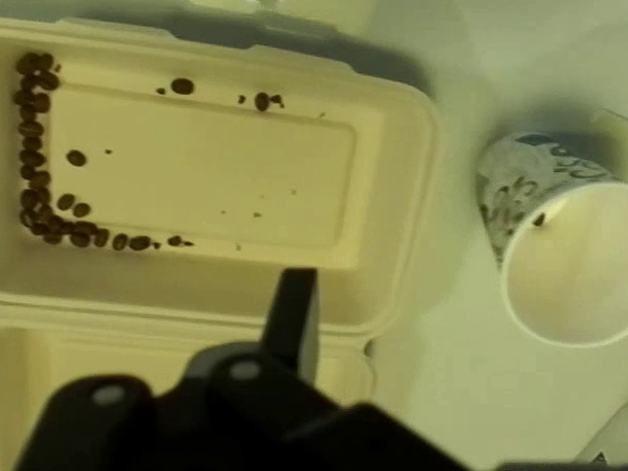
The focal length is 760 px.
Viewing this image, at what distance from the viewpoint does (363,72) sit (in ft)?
1.348

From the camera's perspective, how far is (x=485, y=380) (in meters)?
0.509

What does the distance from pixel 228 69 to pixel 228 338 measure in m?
0.155

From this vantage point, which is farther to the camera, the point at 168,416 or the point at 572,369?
the point at 572,369

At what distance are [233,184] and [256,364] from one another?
320mm

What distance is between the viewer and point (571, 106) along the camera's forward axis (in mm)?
423

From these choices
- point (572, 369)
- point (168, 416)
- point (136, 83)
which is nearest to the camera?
point (168, 416)

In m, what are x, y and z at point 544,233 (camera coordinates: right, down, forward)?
(0.138, -0.001, 0.441)

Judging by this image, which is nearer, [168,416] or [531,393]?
[168,416]

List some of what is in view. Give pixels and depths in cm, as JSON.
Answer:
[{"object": "cup", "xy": [589, 267], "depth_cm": 40.2}]

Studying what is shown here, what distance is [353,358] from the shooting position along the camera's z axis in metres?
0.445

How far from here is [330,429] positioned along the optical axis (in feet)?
0.308

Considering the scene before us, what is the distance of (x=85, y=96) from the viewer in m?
0.406

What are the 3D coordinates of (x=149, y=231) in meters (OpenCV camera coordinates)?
(-0.094, -0.003, 0.444)

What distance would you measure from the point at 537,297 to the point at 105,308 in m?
0.232

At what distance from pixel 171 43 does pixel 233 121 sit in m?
0.066

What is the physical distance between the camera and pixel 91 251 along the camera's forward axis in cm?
44.5

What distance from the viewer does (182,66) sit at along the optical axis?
1.297 ft
